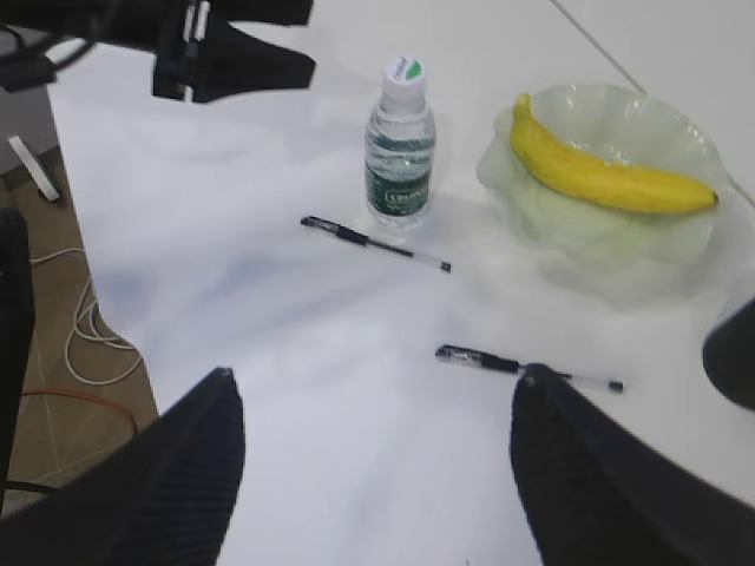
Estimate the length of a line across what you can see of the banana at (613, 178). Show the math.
Actual size ≈ 16.9 cm
Edge pixels: (512, 127), (681, 213)
Apparent size = √((681 - 512)² + (213 - 127)²) = 190 px
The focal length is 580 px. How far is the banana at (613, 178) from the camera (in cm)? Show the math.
Depth = focal length · actual size / apparent size = 580 · 16.9 / 190 = 51.6 cm
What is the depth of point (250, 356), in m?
0.500
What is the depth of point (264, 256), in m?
0.552
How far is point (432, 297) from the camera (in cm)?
52.4
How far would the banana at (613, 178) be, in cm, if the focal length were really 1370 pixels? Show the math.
Depth = focal length · actual size / apparent size = 1370 · 16.9 / 190 = 121.9 cm
